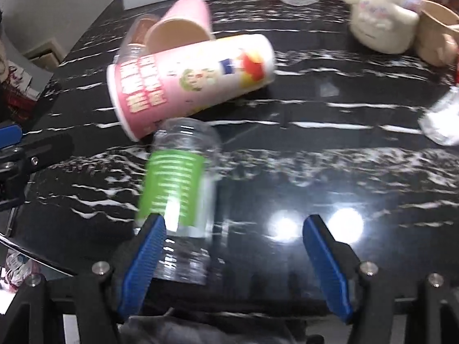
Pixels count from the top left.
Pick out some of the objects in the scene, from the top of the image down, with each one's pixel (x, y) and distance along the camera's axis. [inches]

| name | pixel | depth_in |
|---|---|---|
| clear plastic bottle | [132, 46] | 11.5 |
| pink paper cup | [145, 91] | 8.5 |
| clear plastic bottle | [181, 177] | 7.0 |

